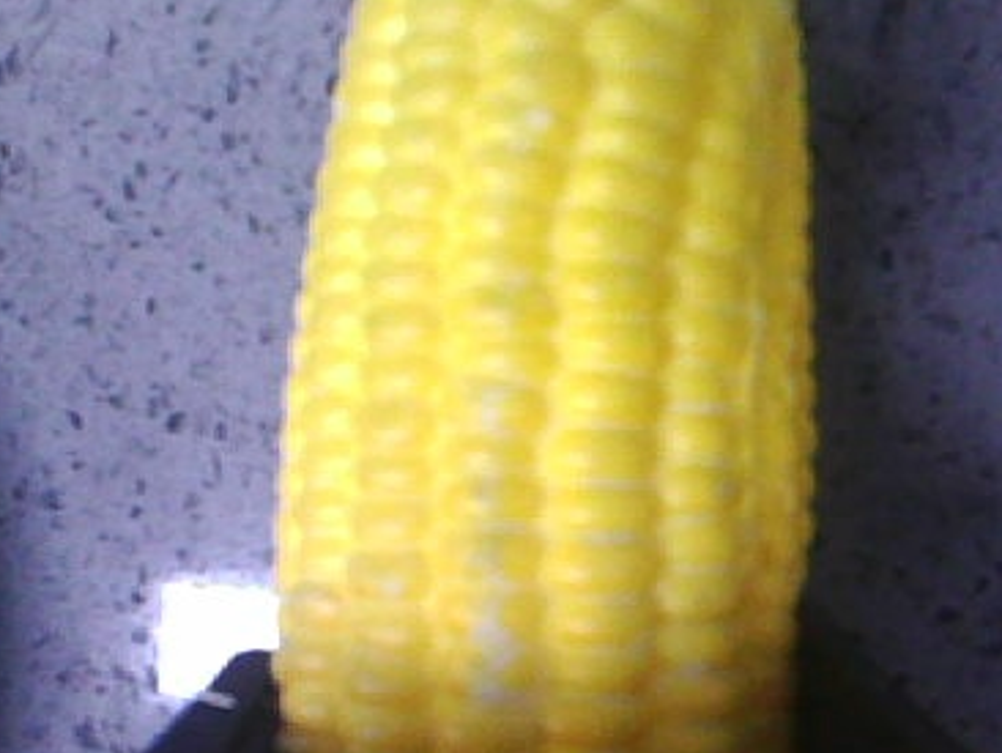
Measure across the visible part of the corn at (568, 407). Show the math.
True size ≈ 4.2 cm
Opposite edges: (288, 407), (811, 407)
Size in the image = 811 − 288 = 523 px
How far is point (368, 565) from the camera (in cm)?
9.5
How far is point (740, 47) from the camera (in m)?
0.103
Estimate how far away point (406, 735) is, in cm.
9.3
